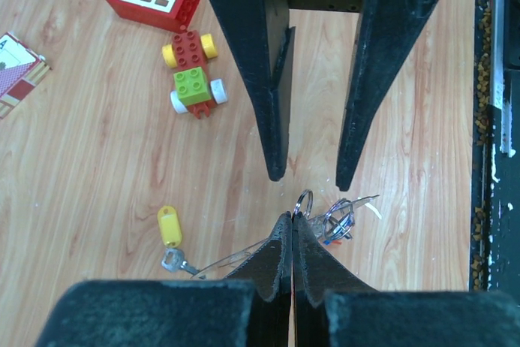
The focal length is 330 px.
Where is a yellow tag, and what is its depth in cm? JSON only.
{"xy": [167, 215], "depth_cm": 36.5}
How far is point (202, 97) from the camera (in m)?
0.36
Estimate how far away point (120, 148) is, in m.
0.39
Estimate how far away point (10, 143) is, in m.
0.40
